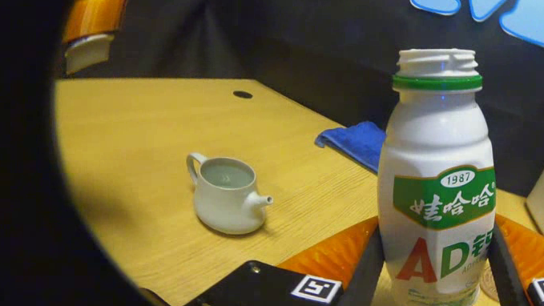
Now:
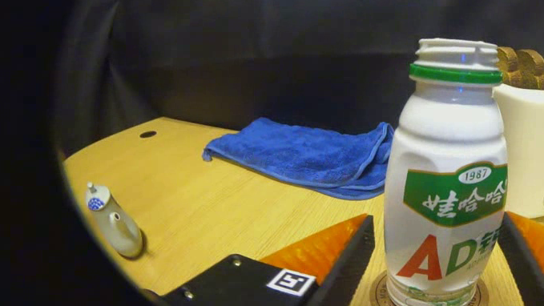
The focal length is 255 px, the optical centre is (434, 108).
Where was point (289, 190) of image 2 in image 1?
hidden
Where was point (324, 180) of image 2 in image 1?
hidden
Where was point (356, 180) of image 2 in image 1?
hidden
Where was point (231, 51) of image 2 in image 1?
[362, 57]
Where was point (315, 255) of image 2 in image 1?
on the gripper
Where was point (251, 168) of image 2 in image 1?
[361, 166]
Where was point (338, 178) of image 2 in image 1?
hidden
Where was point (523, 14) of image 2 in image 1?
out of view
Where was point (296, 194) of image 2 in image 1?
hidden
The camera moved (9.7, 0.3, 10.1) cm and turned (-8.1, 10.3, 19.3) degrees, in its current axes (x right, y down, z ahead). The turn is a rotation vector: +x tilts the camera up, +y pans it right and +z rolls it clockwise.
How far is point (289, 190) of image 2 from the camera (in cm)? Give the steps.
Match in image 1: hidden, so can't triangulate
Depth ≈ 25.1 cm
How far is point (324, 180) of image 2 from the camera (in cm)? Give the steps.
Match in image 1: hidden, so can't triangulate
Depth ≈ 27.1 cm
